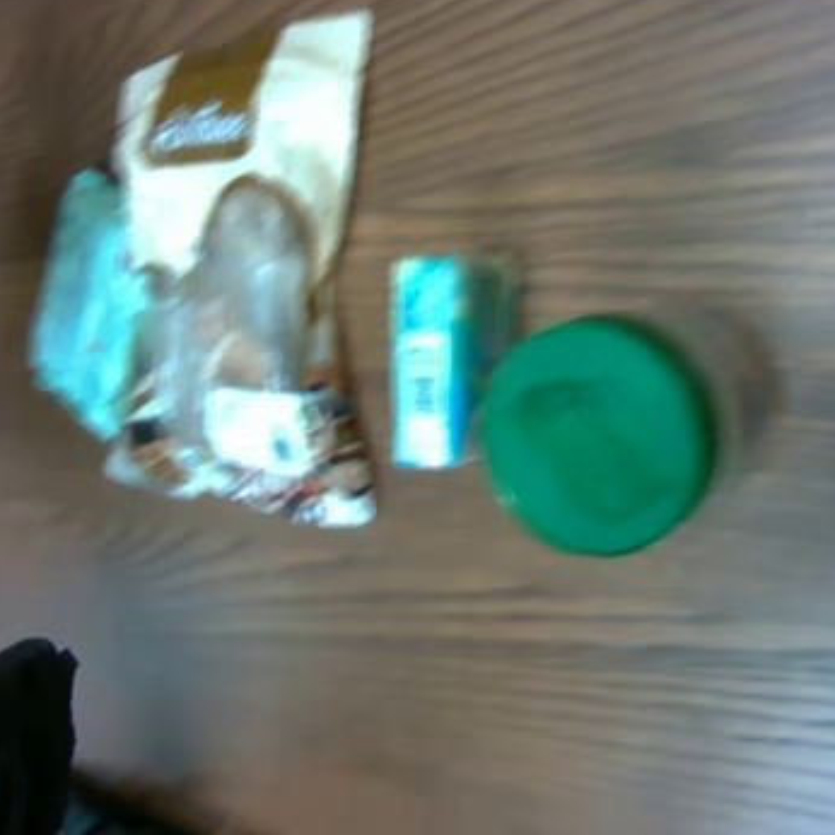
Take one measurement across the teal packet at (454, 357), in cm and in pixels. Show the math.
Physical size: about 7.3 cm
Opposite edges: (454, 257), (454, 464)
Size in the image = 464 - 257 = 207 px
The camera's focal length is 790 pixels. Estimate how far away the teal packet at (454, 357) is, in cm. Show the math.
Depth = focal length * physical size / size in the image = 790 * 7.3 / 207 = 27.9 cm
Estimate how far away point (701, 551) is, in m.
0.285
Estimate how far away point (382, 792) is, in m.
0.395
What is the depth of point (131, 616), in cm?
49.6
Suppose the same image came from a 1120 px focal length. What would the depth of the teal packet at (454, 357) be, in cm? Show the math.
Depth = focal length * physical size / size in the image = 1120 * 7.3 / 207 = 39.5 cm
